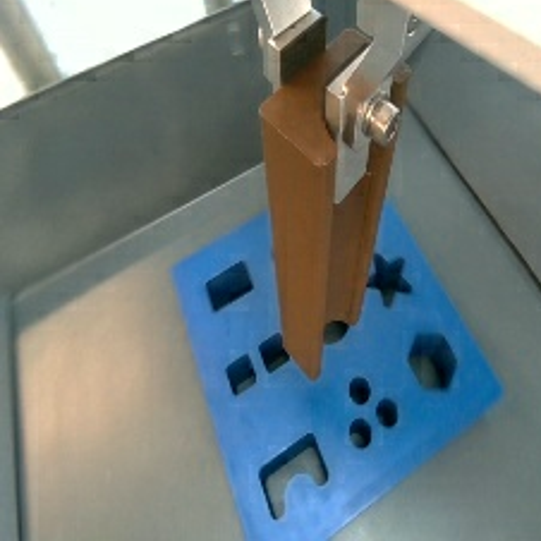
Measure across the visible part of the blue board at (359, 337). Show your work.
True size ≈ 22.4 cm
Endpoints: (214, 423), (441, 290)
Size in the image = √((441 − 214)² + (423 − 290)²) = 263 px
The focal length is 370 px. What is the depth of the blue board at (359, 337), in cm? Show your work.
Depth = focal length × true size / size in the image = 370 × 22.4 / 263 = 31.5 cm
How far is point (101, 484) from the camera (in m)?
0.343
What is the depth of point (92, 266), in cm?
44.1
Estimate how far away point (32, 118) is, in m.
0.350
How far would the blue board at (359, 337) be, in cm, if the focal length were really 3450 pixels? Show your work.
Depth = focal length × true size / size in the image = 3450 × 22.4 / 263 = 293.8 cm
